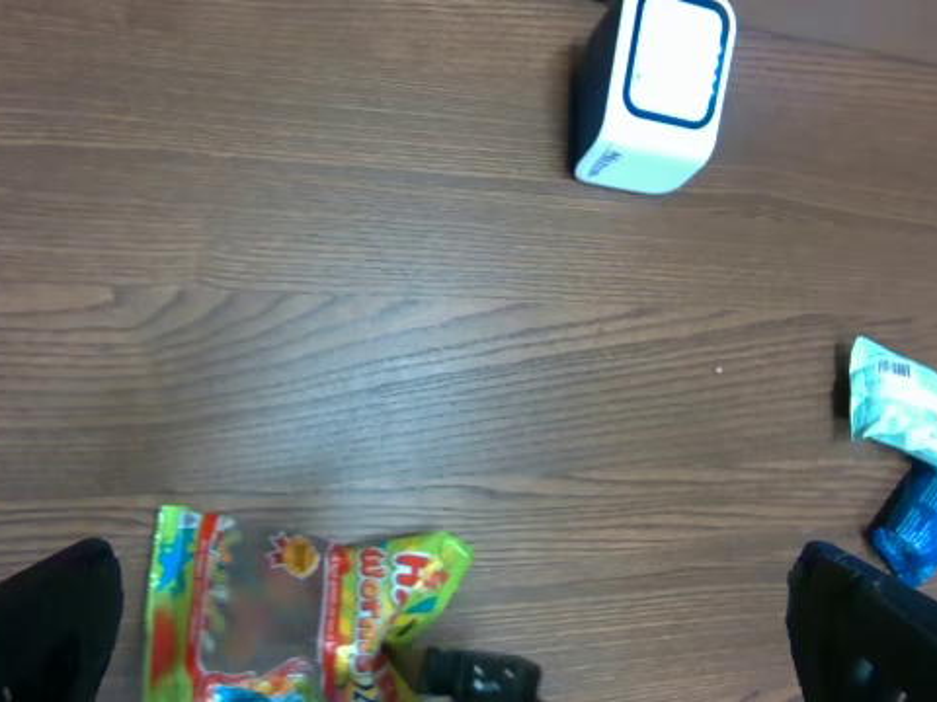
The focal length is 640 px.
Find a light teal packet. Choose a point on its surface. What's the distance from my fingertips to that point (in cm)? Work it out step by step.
Where the fingertips would meet: pixel (441, 577), depth: about 9.5 cm
Light teal packet: pixel (914, 412), depth: about 49.2 cm
Forward = object depth - fingertip depth = 49.2 - 9.5 = 39.7 cm
Right of the fingertips: about 36.7 cm
Down from the fingertips: about 1.3 cm
Straight-line distance = sqrt(forward^2 + right^2 + down^2) = sqrt(39.7^2 + 36.7^2 + 1.3^2) = 54.1 cm
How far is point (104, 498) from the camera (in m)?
0.358
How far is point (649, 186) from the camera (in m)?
0.482
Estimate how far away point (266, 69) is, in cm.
42.6
